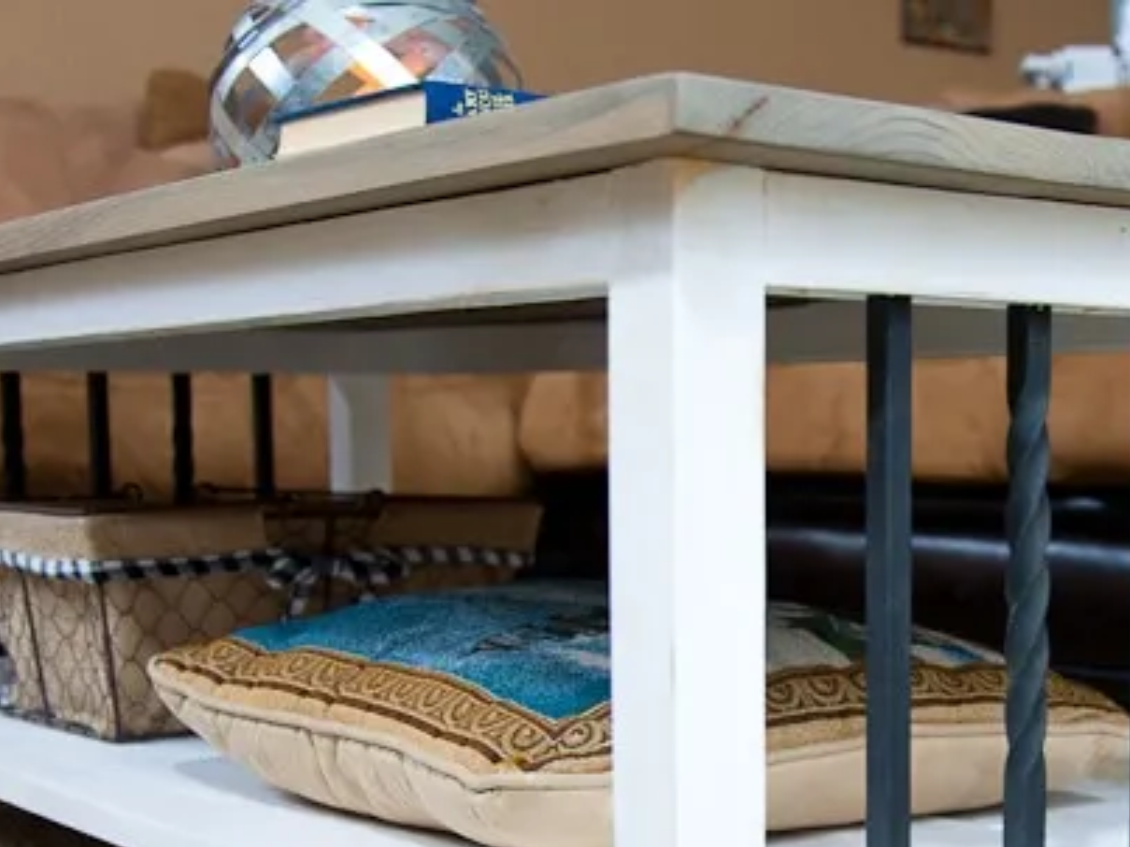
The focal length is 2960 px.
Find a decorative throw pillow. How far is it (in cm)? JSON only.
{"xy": [548, 716], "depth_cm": 141.1}
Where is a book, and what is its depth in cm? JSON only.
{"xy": [388, 113], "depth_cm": 150.0}
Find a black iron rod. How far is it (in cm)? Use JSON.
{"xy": [887, 601], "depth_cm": 124.4}
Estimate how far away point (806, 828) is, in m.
1.446
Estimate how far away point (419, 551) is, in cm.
192.5
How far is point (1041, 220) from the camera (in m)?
1.267
